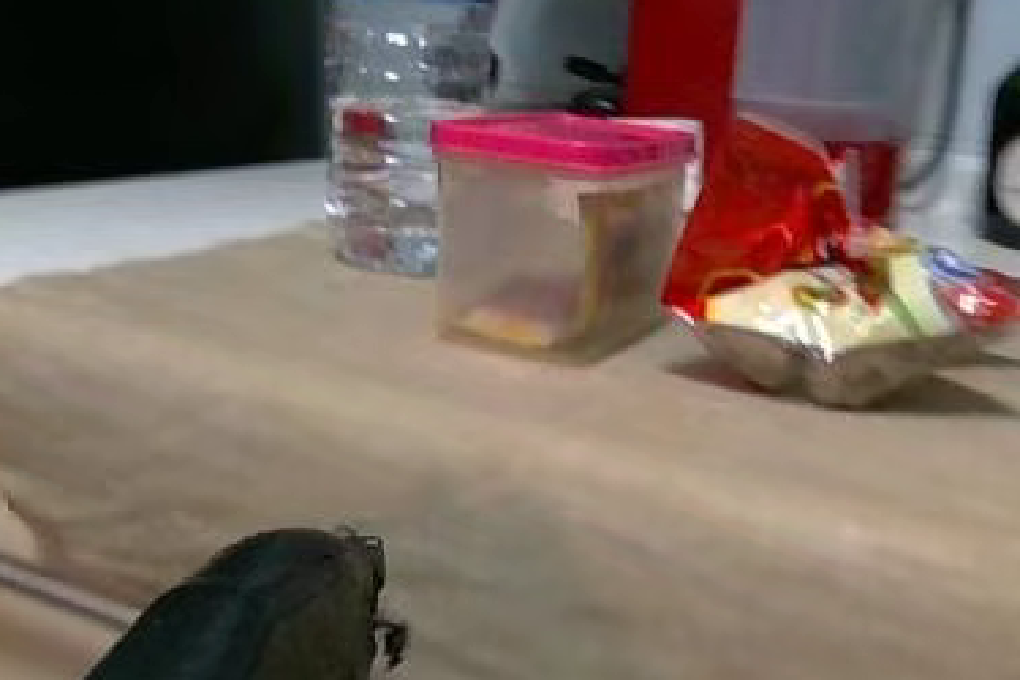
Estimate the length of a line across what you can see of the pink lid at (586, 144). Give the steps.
Actual size ≈ 7.9 cm
Opposite edges: (434, 125), (688, 157)
Size in pixels = √((688 - 434)² + (157 - 125)²) = 256 px
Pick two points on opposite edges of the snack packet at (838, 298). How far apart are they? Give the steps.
Actual size ≈ 8.1 cm
Opposite edges: (697, 209), (947, 367)
Size in pixels = √((947 - 697)² + (367 - 209)²) = 296 px
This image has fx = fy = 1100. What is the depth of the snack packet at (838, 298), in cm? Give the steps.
Distance from the camera = focal length · actual size / size in pixels = 1100 · 8.1 / 296 = 30.1 cm
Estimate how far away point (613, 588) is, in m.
0.255
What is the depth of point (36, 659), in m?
0.399
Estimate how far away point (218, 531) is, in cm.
30.3
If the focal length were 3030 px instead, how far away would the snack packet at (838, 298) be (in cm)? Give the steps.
Distance from the camera = focal length · actual size / size in pixels = 3030 · 8.1 / 296 = 82.9 cm
